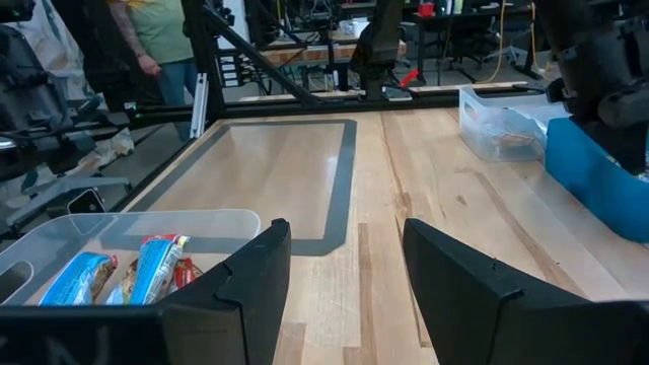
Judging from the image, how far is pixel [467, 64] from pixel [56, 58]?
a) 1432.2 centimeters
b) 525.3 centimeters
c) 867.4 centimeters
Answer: b
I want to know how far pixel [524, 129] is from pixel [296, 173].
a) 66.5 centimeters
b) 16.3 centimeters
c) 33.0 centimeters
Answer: c
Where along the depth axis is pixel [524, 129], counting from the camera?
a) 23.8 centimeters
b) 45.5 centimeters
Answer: b
